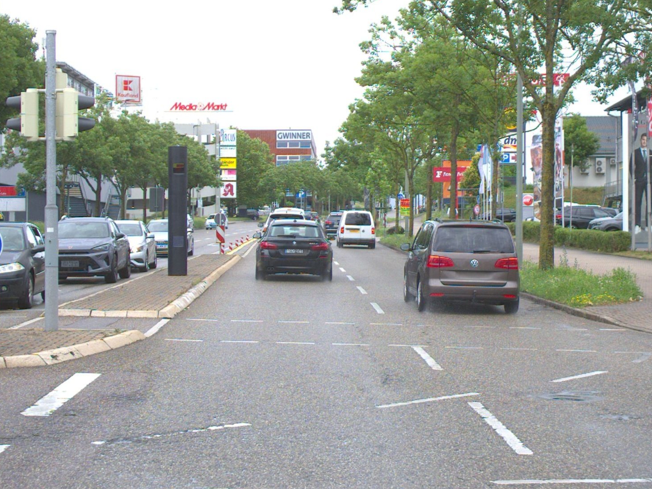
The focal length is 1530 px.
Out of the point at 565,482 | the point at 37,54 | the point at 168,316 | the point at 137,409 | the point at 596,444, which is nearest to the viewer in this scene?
the point at 565,482

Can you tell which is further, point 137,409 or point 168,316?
point 168,316

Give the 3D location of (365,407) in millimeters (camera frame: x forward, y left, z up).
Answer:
(12584, -321, -1332)

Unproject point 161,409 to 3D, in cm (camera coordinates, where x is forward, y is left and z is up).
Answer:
(1228, 132, -132)

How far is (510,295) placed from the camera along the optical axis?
25229 millimetres

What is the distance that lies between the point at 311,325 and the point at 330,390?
8.51 meters

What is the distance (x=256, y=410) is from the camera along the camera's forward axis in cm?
1250

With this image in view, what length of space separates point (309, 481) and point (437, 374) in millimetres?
6541

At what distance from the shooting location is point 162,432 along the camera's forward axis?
36.3ft

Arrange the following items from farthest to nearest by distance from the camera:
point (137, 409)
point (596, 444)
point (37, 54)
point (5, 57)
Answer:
point (37, 54) > point (5, 57) > point (137, 409) > point (596, 444)

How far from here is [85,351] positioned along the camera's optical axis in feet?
52.3

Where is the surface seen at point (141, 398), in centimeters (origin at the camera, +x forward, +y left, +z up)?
(1322, 159, -132)

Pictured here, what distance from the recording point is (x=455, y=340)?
20.3m

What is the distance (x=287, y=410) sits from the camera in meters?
12.3

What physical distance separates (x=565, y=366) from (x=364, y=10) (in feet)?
67.3

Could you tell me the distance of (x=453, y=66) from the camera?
150 ft

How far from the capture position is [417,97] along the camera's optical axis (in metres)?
54.2

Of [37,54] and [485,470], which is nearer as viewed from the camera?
[485,470]

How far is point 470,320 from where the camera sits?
24.2 m

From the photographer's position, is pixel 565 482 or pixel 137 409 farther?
pixel 137 409

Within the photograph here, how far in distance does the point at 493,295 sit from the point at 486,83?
28.1m

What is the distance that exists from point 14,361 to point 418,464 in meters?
6.54

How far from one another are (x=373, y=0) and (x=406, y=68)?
1986cm
